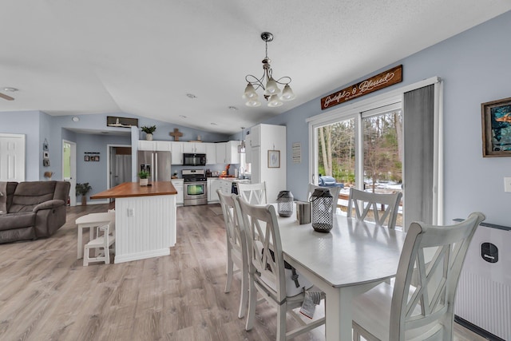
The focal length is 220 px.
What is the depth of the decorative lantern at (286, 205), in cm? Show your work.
Endpoints: (285, 190), (285, 217)
Actual size ≈ 25.5 cm
Apparent size = 217 − 190 = 27 px
Depth = focal length × actual size ÷ apparent size = 220 × 25.5 ÷ 27 = 207.8 cm
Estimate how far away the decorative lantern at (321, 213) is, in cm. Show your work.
Endpoints: (321, 187), (322, 232)
Actual size ≈ 31.6 cm
Apparent size = √((322 − 321)² + (232 − 187)²) = 45 px
Depth = focal length × actual size ÷ apparent size = 220 × 31.6 ÷ 45 = 154.5 cm
